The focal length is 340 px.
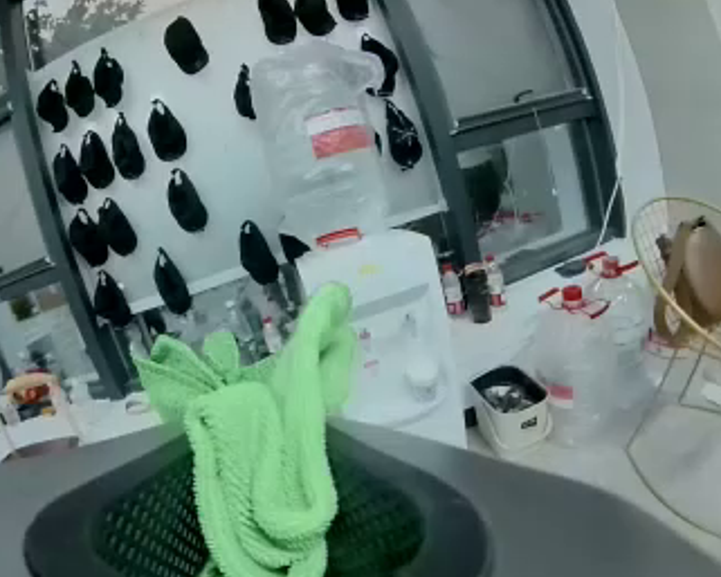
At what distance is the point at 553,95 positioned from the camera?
56.09 inches

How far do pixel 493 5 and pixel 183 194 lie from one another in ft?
5.361

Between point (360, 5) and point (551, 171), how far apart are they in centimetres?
118.2

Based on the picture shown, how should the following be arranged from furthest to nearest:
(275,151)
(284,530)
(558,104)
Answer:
(558,104) → (275,151) → (284,530)

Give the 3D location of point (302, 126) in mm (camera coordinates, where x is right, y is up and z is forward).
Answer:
(-115, 355, 693)

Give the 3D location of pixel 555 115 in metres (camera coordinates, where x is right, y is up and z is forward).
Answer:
(0.949, 0.764, 1.461)

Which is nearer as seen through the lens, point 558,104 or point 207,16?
point 207,16

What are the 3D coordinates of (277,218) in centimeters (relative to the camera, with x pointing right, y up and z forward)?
(-33.0, 28.3, 133.7)

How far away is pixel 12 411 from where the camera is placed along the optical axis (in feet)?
3.581

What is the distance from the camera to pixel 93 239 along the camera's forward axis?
3.718 feet

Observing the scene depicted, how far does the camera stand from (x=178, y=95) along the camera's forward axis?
1.130m

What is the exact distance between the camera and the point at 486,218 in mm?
1579

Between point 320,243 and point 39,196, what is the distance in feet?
4.219

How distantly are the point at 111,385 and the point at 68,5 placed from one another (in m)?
1.870

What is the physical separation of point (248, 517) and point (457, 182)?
1453 mm

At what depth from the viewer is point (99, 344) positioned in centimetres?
120.6

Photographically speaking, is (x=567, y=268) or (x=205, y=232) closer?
(x=205, y=232)

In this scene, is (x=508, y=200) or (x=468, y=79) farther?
(x=508, y=200)

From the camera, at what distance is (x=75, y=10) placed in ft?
2.978

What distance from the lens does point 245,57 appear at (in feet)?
3.798

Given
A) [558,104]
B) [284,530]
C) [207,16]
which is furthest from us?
[558,104]

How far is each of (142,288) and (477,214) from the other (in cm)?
153.5

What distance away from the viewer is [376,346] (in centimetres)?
83.8
